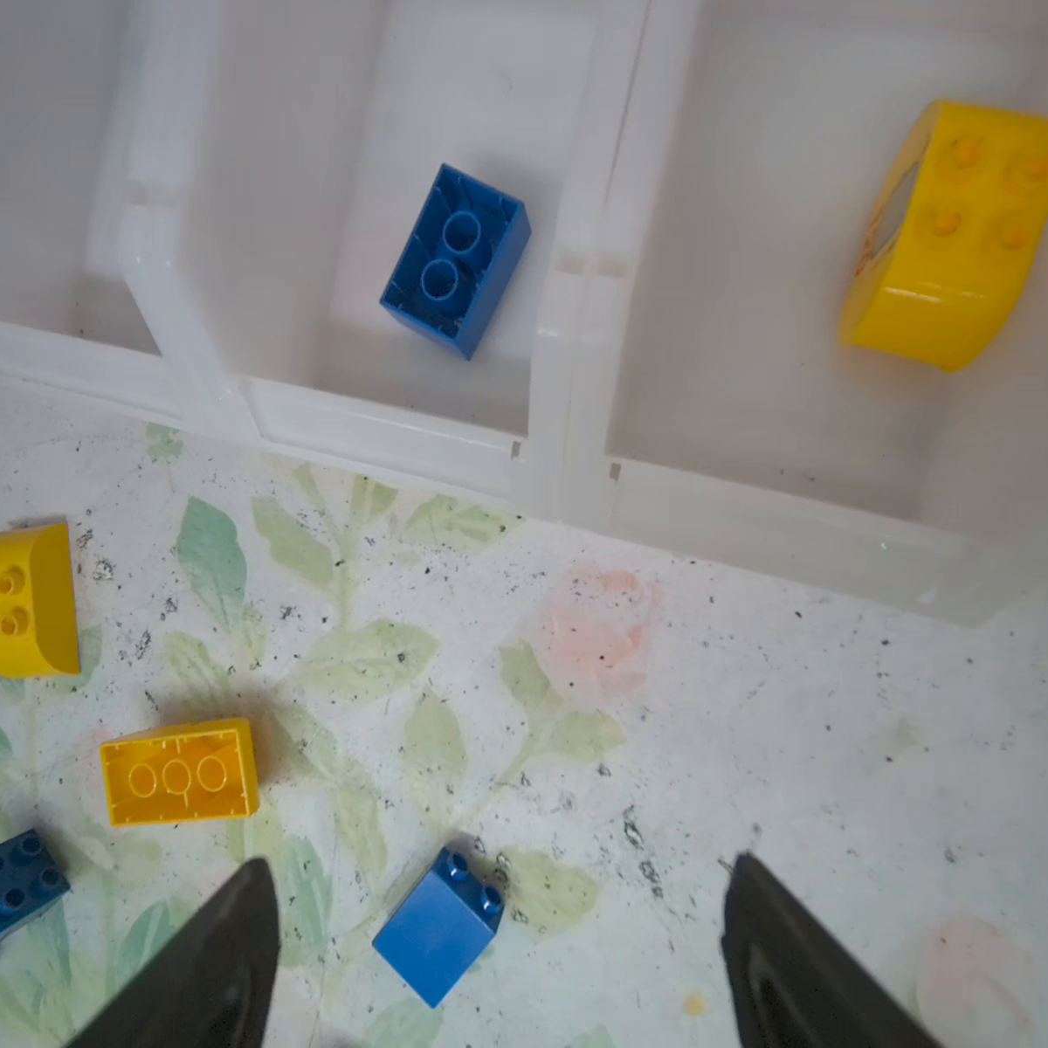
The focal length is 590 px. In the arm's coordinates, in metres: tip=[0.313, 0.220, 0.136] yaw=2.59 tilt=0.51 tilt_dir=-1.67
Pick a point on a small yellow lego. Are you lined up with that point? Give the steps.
Small yellow lego: pixel (966, 194)
Spot straight below the gripper: (574, 693)
Error right in the image ~ 0.105 m
Error up in the image ~ 0.135 m
Image right, in the arm's axes = (cos(yaw), sin(yaw)) = (cos(2.59), sin(2.59)) = (-0.852, 0.524)
Image up, in the arm's axes = (-sin(yaw), cos(yaw)) = (-0.524, -0.852)
Move = error right * image right + error up * image up = 0.105 * (-0.852, 0.524) + 0.135 * (-0.524, -0.852) = (-0.160, -0.060) m
New position = tip + move = (0.313, 0.220) + (-0.160, -0.060) = (0.153, 0.160) m
Length of the move = sqrt((-0.160)**2 + (-0.060)**2) = 0.171 m
Lined up (within 0.02 m)? 0.171 >= 0.02, so no
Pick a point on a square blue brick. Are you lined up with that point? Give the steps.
Square blue brick: pixel (0, 889)
Spot straight below the gripper: (574, 693)
Error right in the image ~ -0.237 m
Error up in the image ~ -0.082 m
Image right, in the arm's axes = (cos(yaw), sin(yaw)) = (cos(2.59), sin(2.59)) = (-0.852, 0.524)
Image up, in the arm's axes = (-sin(yaw), cos(yaw)) = (-0.524, -0.852)
Move = error right * image right + error up * image up = -0.237 * (-0.852, 0.524) + (-0.082) * (-0.524, -0.852) = (0.245, -0.054) m
New position = tip + move = (0.313, 0.220) + (0.245, -0.054) = (0.558, 0.166) m
Length of the move = sqrt(0.245**2 + (-0.054)**2) = 0.251 m
Lined up (within 0.02 m)? 0.251 >= 0.02, so no
